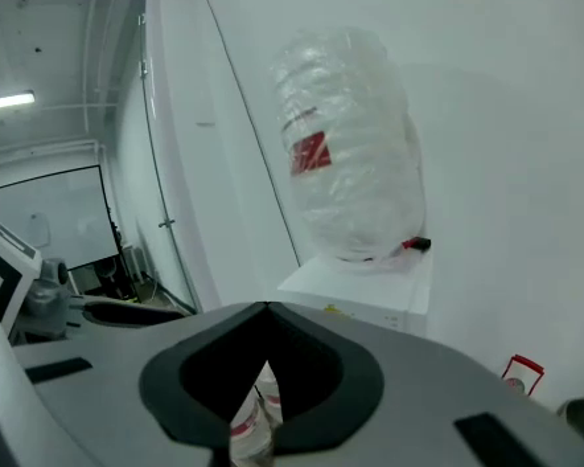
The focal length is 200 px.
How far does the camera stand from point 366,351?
0.207 feet

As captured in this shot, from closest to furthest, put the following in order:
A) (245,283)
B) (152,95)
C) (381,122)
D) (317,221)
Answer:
(381,122)
(317,221)
(152,95)
(245,283)

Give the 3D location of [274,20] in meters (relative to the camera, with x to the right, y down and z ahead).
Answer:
(-0.043, -0.691, 0.431)

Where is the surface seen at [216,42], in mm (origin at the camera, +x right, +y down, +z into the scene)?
(-317, -807, 580)

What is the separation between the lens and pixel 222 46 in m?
0.569

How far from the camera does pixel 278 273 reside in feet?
2.636

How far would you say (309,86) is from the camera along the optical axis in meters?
0.270

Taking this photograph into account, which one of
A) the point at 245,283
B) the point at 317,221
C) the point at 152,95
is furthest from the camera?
the point at 245,283

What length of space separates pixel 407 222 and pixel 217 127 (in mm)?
805

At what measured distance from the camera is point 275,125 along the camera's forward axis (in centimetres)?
57.9

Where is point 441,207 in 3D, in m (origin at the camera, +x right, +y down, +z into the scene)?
(0.356, -0.050, 0.417)

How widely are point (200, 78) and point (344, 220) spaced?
885mm

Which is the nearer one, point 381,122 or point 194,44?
point 381,122

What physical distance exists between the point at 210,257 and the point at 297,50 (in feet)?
2.496

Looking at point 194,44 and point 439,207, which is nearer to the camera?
point 439,207

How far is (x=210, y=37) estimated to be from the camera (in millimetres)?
584

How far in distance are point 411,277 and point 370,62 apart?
36.9cm

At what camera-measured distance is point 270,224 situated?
0.738 meters

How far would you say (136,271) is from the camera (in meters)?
3.009

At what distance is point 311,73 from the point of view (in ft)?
0.851

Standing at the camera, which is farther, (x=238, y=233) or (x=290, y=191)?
(x=238, y=233)

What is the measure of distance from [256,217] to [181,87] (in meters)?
0.645

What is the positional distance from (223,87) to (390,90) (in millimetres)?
680
